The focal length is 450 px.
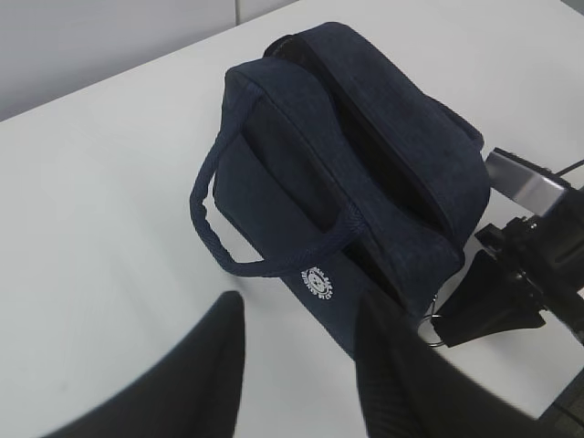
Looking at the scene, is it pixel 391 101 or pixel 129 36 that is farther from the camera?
pixel 129 36

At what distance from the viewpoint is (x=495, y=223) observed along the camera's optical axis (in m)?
0.497

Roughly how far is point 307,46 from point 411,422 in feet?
1.059

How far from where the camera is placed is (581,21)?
703 millimetres

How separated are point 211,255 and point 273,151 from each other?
16.4cm

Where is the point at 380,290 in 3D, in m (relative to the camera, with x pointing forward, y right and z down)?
(0.298, 0.059, 0.057)

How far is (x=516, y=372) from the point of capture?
16.44 inches

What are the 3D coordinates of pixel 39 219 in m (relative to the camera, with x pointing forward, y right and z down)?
(0.455, -0.253, 0.015)

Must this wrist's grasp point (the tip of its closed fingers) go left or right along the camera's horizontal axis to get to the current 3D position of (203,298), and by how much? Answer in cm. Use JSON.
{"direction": "left", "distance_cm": 8.7}

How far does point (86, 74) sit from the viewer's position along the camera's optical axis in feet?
1.844

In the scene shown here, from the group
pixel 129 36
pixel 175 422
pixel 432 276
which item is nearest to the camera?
pixel 175 422

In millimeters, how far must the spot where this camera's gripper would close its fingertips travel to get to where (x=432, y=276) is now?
193

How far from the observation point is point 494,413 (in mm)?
67

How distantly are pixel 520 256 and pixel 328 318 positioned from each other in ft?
0.505

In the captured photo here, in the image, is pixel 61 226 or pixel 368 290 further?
pixel 61 226

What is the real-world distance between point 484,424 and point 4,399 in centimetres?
42.2

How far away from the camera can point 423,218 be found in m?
0.307

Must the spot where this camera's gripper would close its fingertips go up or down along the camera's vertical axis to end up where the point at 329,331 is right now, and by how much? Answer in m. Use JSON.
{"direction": "down", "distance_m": 0.081}

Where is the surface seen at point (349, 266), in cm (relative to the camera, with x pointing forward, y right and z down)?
(30.8, 4.0, 4.3)

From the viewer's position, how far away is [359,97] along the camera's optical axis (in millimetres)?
334

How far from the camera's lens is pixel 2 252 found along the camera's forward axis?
433 millimetres

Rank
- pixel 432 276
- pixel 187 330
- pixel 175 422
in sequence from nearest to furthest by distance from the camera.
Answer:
1. pixel 175 422
2. pixel 432 276
3. pixel 187 330

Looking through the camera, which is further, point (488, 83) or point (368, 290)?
point (488, 83)

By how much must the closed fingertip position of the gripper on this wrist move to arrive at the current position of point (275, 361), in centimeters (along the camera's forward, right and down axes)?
(28.1, -1.7, 10.9)

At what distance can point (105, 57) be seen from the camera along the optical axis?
22.04 inches

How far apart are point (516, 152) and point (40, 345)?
54.8 centimetres

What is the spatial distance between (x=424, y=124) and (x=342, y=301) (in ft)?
0.472
